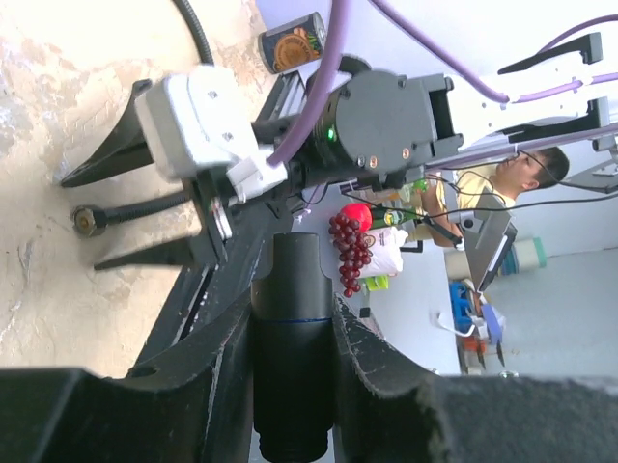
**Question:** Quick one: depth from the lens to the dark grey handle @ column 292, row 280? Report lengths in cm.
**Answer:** 11.1 cm from the camera.

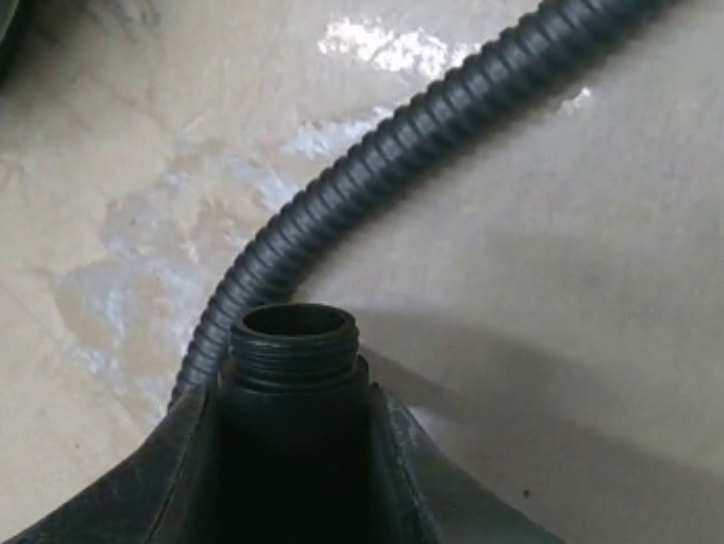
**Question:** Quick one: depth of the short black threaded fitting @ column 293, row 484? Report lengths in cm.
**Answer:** 12.1 cm from the camera.

